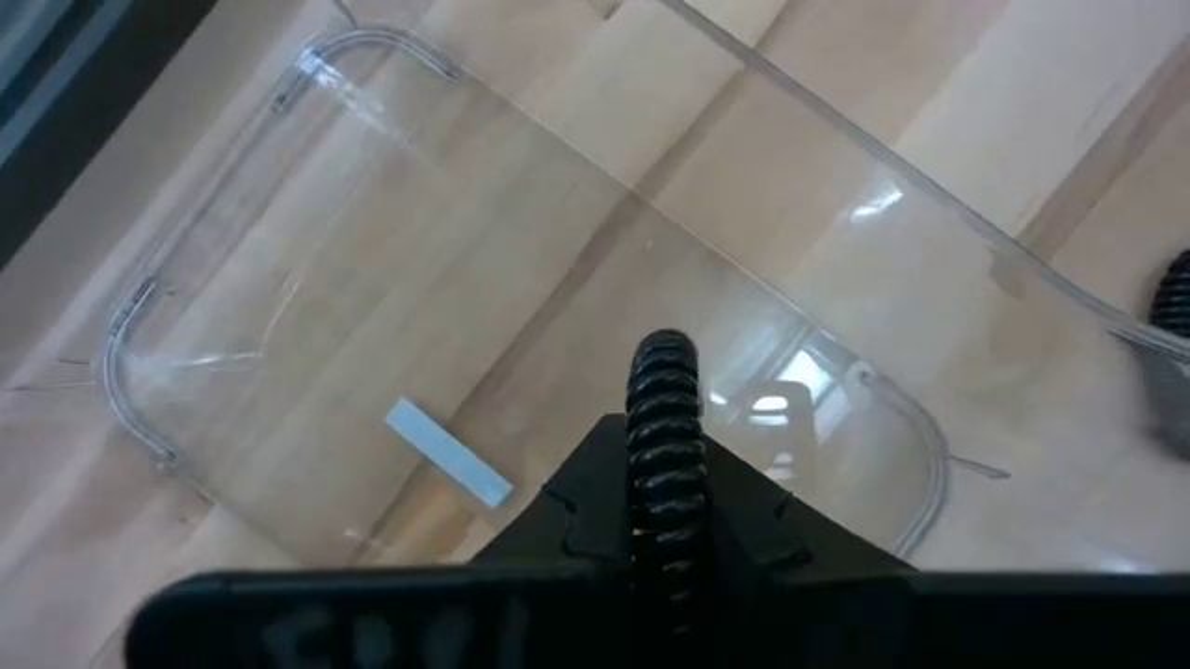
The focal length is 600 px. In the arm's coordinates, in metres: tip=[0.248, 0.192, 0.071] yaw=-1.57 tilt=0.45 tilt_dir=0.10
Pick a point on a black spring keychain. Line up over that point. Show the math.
Black spring keychain: at (664, 419)
Where the gripper would land: (647, 430)
Offset right in the image ≈ 0.001 m
Offset up in the image ≈ 0.006 m
Image right, in the arm's axes = (cos(yaw), sin(yaw)) = (cos(-1.57), sin(-1.57)) = (0.001, -1.000)
Image up, in the arm's axes = (-sin(yaw), cos(yaw)) = (1.000, 0.001)
Move = offset right × image right + offset up × image up = 0.001 × (0.001, -1.000) + 0.006 × (1.000, 0.001) = (0.006, -0.001) m
New position = tip + move = (0.248, 0.192) + (0.006, -0.001) = (0.254, 0.191) m
Distance to move = √(0.006² + (-0.001)²) = 0.006 m
Lined up already (within 0.02 m)? 0.006 < 0.02, so yes
